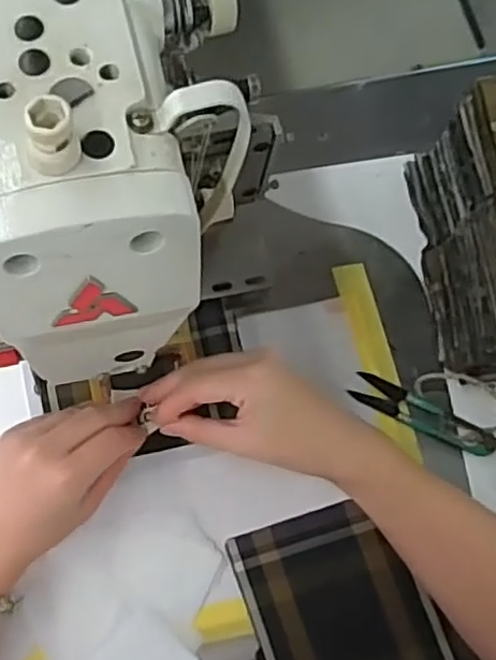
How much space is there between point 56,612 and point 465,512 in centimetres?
26.8

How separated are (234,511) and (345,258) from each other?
0.216 meters

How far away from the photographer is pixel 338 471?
0.425 m

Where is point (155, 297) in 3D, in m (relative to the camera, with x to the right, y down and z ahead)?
(-0.043, -0.014, 0.314)

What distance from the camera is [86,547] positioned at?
1.473 feet

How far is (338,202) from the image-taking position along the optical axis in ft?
1.888

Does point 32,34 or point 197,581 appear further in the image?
point 197,581

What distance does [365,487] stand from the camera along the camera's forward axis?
427mm

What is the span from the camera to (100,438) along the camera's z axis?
39.6 cm

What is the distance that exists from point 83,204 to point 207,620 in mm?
306

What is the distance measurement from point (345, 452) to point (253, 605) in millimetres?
126

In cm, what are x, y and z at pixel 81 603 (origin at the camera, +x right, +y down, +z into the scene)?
(-11.1, 18.4, 43.5)

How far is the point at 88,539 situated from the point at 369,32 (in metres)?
0.491

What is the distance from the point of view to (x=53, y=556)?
1.450ft

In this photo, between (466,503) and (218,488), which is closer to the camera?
(466,503)

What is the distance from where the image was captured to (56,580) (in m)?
0.437

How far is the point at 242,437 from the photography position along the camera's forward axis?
1.386ft

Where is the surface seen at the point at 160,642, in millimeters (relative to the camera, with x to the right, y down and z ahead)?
(-57, 207, 432)

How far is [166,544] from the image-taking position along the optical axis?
0.458 m

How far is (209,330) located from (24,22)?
0.906 ft

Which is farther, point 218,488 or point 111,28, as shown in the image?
point 218,488

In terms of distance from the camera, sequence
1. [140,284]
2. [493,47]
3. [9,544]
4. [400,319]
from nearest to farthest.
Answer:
1. [140,284]
2. [9,544]
3. [400,319]
4. [493,47]

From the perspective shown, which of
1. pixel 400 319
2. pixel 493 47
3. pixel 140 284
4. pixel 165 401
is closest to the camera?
pixel 140 284
